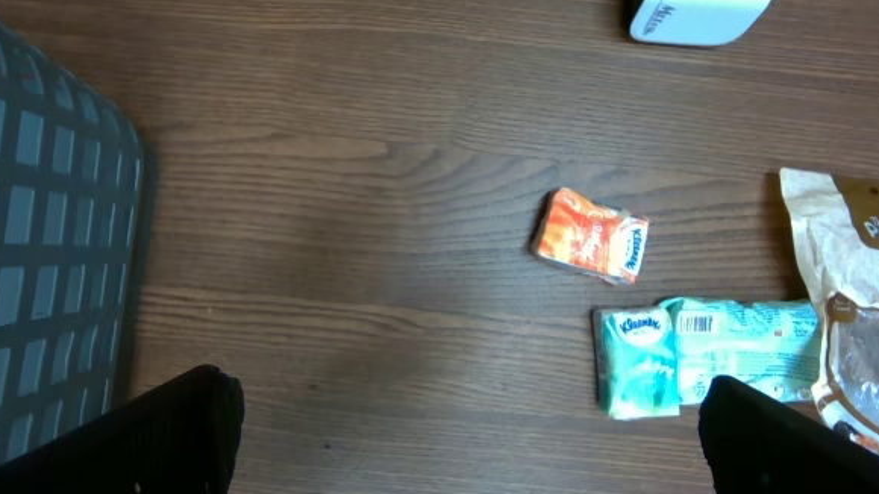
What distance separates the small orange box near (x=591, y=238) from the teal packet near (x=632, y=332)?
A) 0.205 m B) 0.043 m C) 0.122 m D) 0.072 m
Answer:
D
